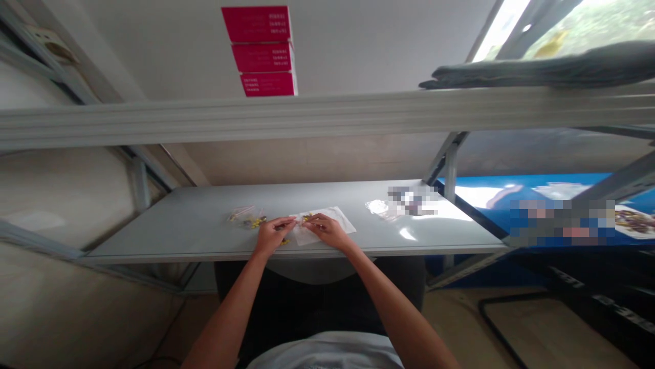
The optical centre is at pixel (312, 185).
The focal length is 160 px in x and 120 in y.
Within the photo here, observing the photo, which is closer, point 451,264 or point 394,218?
point 394,218

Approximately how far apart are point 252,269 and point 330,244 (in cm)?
18.6

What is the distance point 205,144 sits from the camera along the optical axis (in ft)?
2.61

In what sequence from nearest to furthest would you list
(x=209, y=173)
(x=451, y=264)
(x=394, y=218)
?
(x=394, y=218)
(x=451, y=264)
(x=209, y=173)

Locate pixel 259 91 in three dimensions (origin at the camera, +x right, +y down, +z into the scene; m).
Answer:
(-0.114, -0.266, 0.349)

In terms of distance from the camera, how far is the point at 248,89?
1.141 ft

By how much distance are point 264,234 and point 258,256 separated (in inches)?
2.40

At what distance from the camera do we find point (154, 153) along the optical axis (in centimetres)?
67.9

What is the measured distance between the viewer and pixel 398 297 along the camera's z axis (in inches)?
12.21

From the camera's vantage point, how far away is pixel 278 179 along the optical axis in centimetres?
102.8

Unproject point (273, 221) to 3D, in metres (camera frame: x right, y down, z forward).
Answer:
(-0.104, 0.126, 0.433)

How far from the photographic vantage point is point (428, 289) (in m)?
0.73

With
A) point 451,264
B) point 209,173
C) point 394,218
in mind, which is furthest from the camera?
point 209,173

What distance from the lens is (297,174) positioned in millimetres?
1017

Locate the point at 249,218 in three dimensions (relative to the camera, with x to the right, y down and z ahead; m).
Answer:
(-0.203, 0.139, 0.527)

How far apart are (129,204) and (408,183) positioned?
43.77 inches

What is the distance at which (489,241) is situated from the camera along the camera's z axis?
1.416 feet

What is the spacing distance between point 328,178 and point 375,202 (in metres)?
0.54

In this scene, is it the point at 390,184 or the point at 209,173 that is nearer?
the point at 390,184

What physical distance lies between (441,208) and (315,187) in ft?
1.50

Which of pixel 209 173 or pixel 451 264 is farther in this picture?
pixel 209 173

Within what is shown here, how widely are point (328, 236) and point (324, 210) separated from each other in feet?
0.56

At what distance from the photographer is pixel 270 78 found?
331mm
